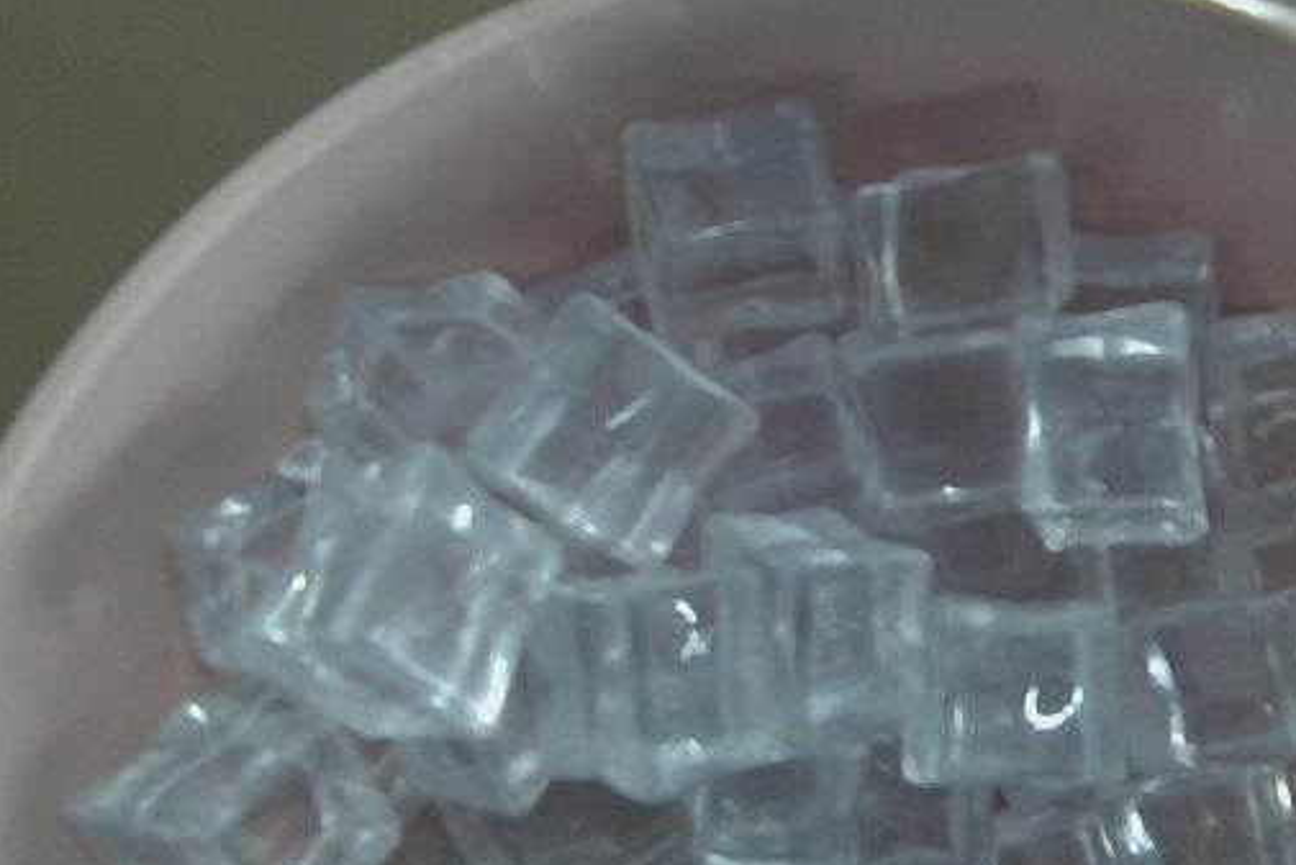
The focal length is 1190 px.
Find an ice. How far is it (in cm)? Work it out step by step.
Position in the image: (614, 435)
Edge pixels: (523, 376), (696, 500)
Apparent size = sqrt((696 - 523)^2 + (500 - 376)^2) = 213 px
Actual size ≈ 2.5 cm
Distance from the camera = focal length * actual size / apparent size = 1190 * 2.5 / 213 = 14.0 cm
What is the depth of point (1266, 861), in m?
0.158
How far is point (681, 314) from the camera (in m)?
0.148
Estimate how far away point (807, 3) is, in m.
0.129
